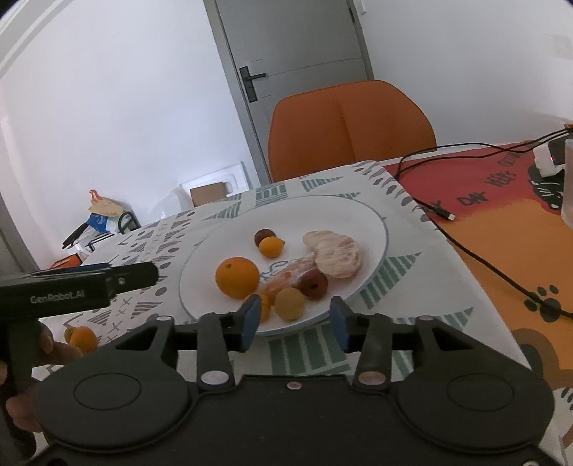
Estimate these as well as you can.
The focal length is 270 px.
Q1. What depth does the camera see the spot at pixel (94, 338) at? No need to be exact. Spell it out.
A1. nine inches

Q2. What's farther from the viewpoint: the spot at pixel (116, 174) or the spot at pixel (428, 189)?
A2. the spot at pixel (116, 174)

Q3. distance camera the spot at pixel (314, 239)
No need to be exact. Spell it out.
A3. eleven inches

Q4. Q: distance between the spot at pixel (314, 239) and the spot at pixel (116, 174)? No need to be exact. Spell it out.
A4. seventy-six inches

